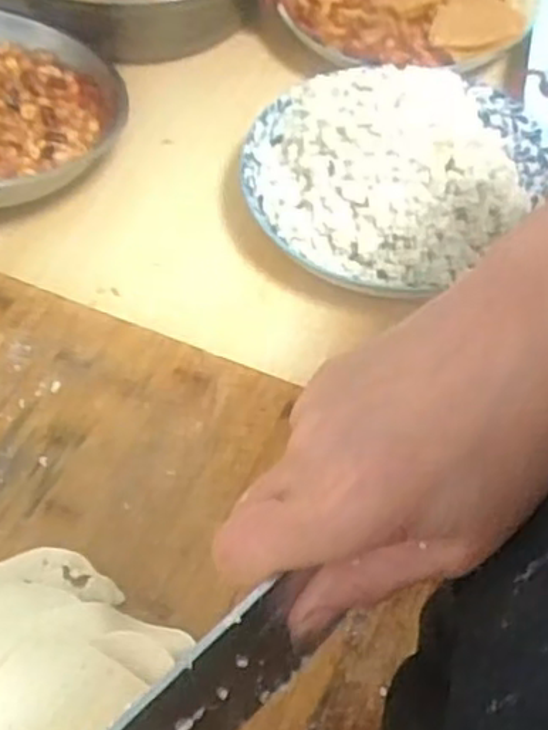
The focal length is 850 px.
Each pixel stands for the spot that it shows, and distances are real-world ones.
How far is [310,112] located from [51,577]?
1.085 feet

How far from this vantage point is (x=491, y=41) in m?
0.67

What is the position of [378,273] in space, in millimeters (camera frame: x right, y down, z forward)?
(62, -53, 533)

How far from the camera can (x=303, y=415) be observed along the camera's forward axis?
0.25m

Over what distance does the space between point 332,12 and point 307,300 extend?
27.0cm

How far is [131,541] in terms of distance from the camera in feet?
1.37

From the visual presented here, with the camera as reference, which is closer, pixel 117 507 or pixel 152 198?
pixel 117 507

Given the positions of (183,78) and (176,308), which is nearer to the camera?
(176,308)

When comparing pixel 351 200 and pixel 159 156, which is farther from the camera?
pixel 159 156

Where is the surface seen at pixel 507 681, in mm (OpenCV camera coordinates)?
(59, 80, 211)

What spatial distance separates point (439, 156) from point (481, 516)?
35.8cm

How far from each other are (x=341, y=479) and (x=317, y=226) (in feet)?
1.08

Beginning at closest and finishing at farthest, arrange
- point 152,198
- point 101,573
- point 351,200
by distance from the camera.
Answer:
point 101,573, point 351,200, point 152,198

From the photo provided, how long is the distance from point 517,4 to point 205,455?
462mm

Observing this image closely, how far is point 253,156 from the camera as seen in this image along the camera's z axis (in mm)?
582

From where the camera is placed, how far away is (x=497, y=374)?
235mm

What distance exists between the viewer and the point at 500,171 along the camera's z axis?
575mm

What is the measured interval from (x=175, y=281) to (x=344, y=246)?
4.42 inches

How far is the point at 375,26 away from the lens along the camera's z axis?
0.67 metres

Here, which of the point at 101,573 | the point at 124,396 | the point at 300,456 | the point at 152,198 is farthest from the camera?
the point at 152,198

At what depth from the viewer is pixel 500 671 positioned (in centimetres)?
21.6

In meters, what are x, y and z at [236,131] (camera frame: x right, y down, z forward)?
(-0.029, -0.171, 0.670)

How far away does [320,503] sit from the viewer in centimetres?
22.8
